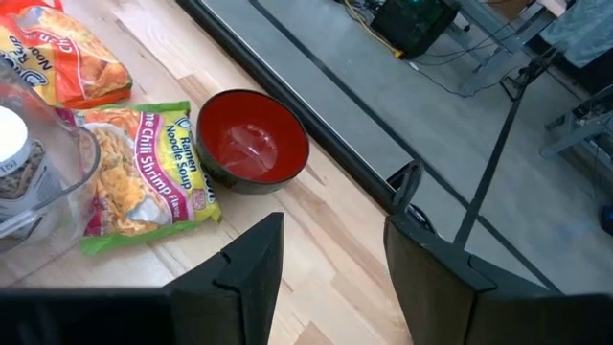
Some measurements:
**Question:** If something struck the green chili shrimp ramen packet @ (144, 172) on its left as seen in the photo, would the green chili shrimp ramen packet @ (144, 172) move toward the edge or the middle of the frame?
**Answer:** The middle

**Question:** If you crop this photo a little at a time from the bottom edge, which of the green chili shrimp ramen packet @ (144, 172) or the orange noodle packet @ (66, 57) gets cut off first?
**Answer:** The green chili shrimp ramen packet

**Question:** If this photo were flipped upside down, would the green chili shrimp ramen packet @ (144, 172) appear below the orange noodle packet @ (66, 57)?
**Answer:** No

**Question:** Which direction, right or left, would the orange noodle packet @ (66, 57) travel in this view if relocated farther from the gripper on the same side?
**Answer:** Left

